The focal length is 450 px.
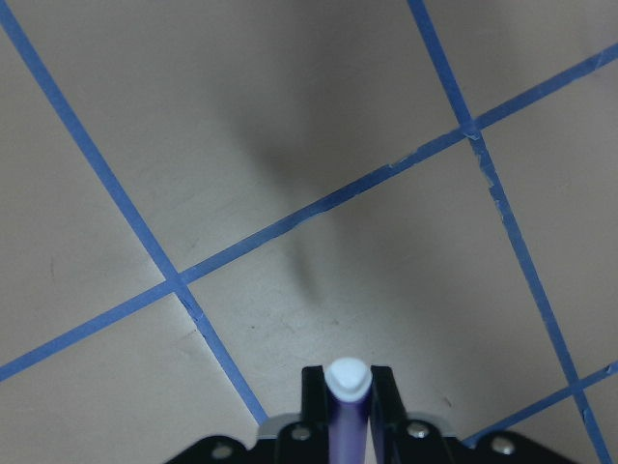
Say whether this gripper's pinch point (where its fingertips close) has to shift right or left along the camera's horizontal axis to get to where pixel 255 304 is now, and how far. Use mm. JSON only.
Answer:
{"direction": "left", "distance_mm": 55}

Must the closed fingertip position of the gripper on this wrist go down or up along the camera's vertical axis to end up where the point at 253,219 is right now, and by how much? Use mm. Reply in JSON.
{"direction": "up", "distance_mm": 68}

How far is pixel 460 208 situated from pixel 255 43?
186 mm

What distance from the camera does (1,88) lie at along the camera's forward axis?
0.953 ft

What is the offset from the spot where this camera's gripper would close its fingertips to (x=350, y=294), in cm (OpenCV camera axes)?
(1.7, -1.1, 18.1)

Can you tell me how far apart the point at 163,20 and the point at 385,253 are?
0.722 feet

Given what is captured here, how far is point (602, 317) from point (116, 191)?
1.274 ft

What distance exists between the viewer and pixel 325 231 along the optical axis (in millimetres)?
329

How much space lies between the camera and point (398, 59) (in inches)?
12.06

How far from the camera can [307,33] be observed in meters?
0.298

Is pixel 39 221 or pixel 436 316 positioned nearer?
pixel 39 221

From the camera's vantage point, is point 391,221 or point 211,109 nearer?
point 211,109

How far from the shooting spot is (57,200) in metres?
0.309

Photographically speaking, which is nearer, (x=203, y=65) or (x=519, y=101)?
(x=203, y=65)

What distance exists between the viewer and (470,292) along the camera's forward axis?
34.9 cm

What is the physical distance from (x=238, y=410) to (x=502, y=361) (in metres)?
0.217

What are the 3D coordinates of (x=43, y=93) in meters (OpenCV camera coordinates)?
(-0.176, -0.092, 0.293)

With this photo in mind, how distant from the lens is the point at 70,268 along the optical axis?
1.051 ft

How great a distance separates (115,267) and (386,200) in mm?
202

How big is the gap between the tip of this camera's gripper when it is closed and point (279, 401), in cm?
21.4

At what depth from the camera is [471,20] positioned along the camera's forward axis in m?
0.305

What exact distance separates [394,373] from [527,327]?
113 mm

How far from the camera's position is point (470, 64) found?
311 mm

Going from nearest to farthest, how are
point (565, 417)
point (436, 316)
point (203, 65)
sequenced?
point (203, 65)
point (436, 316)
point (565, 417)

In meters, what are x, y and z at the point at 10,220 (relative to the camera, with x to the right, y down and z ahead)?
(-0.209, -0.009, 0.310)

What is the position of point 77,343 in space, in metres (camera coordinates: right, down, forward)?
(-0.174, 0.082, 0.333)

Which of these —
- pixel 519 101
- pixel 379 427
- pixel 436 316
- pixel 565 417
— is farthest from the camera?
pixel 565 417
